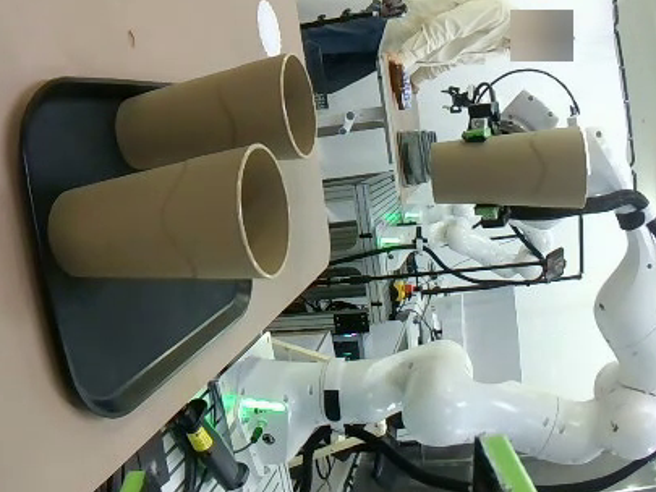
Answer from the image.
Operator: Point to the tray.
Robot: (140, 364)
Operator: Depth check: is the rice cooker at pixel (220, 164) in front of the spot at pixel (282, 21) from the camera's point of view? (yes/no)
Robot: I don't see a rice cooker.
